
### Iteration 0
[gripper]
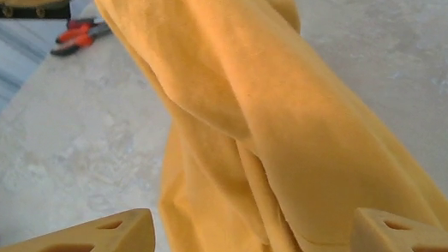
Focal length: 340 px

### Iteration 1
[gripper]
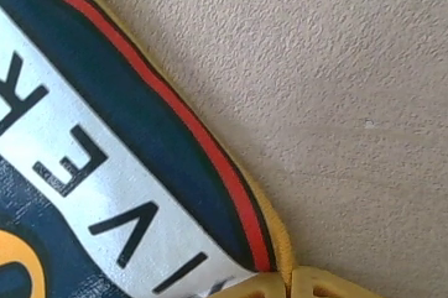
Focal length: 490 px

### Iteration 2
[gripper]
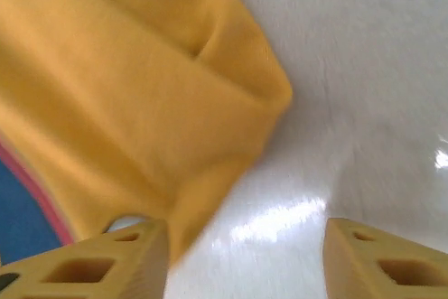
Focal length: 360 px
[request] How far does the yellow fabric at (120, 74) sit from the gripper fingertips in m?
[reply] 0.057m
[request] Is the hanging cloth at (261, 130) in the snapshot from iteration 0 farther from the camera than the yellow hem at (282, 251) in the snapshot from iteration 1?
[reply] yep
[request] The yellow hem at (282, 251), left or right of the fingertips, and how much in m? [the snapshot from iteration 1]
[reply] left: 0.002m
